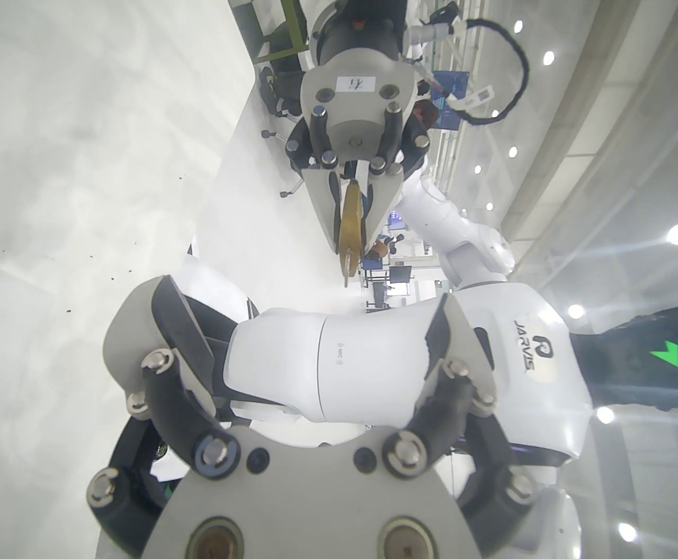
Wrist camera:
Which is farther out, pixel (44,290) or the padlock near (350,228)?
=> Pixel (44,290)
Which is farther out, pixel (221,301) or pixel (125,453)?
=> Pixel (221,301)
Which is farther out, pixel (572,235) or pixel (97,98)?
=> Pixel (572,235)
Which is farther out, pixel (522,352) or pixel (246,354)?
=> Pixel (246,354)
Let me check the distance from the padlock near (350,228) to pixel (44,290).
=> 24.5 centimetres
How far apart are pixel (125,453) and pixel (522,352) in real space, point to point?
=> 43.5 centimetres
